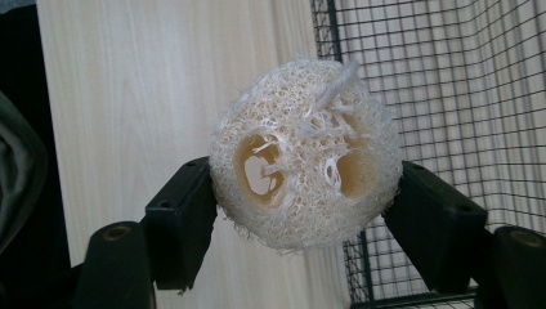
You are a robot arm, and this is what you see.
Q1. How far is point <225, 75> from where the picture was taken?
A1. Maybe 9.9 inches.

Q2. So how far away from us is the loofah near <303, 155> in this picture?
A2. Around 3.2 inches.

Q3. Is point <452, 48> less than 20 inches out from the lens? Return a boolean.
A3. true

